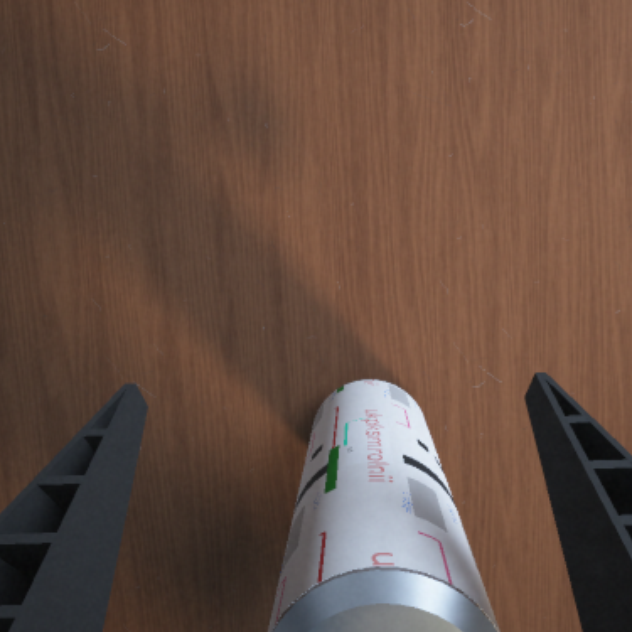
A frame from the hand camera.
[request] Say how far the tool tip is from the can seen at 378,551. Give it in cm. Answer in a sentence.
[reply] The distance from the fingertips to the can seen at 378,551 is 3cm.
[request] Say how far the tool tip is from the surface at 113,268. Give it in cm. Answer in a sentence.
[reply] The distance from the fingertips to the surface at 113,268 is 16cm.
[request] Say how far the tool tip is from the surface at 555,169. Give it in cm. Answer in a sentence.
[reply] The distance from the fingertips to the surface at 555,169 is 16cm.
